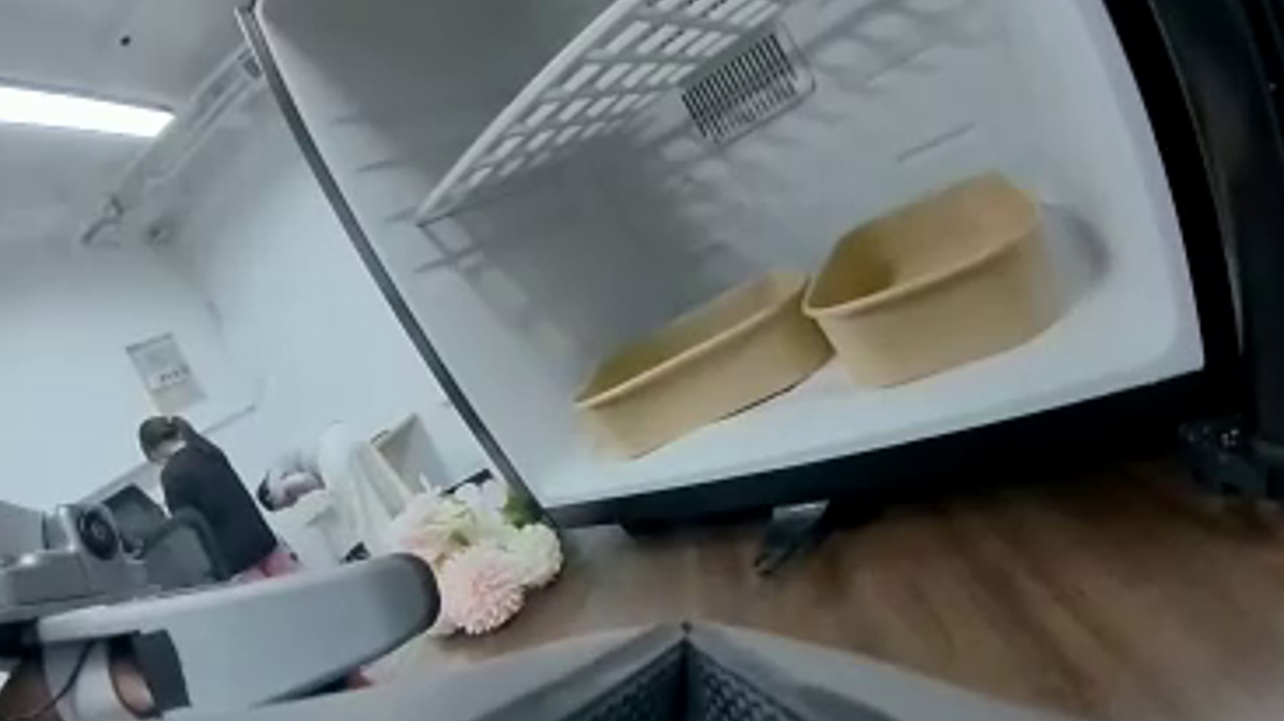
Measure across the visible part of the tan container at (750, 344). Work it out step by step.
Physical span ≈ 14.0 cm
Edge pixels: (594, 422), (804, 317)
Span in the image = √((804 − 594)² + (422 − 317)²) = 235 px
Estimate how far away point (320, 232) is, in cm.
333.5
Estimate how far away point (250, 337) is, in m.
3.448
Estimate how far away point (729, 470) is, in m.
0.269
